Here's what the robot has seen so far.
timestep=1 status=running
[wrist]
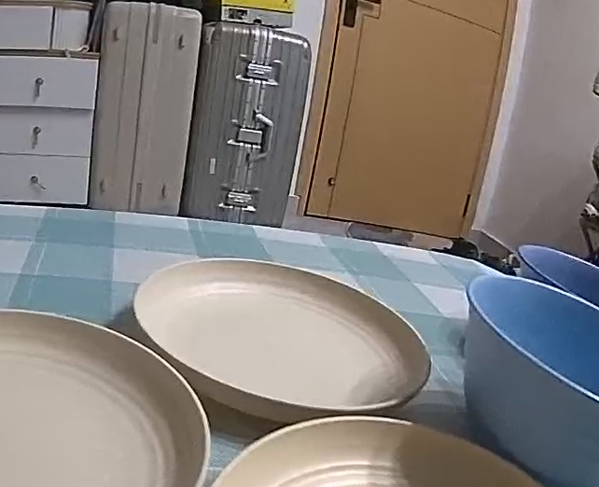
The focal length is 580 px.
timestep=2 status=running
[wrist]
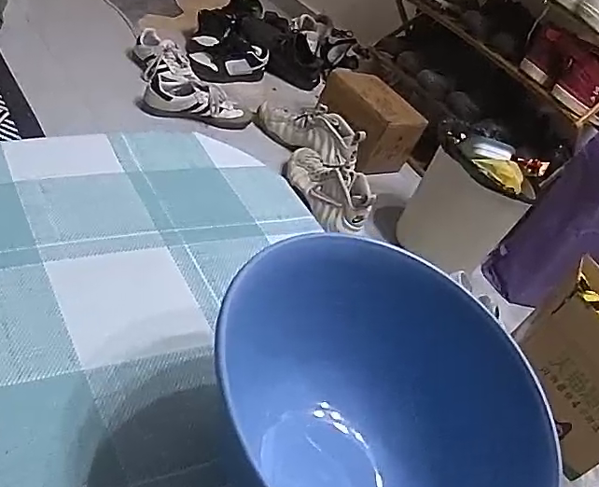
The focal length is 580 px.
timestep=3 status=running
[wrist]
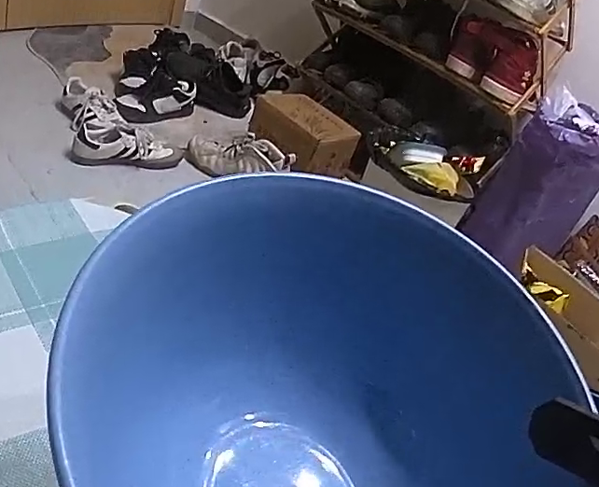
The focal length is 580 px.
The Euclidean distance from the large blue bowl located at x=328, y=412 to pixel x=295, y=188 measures 0.3 feet.
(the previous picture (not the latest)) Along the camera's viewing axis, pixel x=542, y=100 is 5.0 feet out.
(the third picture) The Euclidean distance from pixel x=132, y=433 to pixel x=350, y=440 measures 0.3 feet.
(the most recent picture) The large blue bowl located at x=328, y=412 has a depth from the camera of 0.7 feet.
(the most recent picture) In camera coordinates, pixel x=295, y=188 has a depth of 0.7 feet.
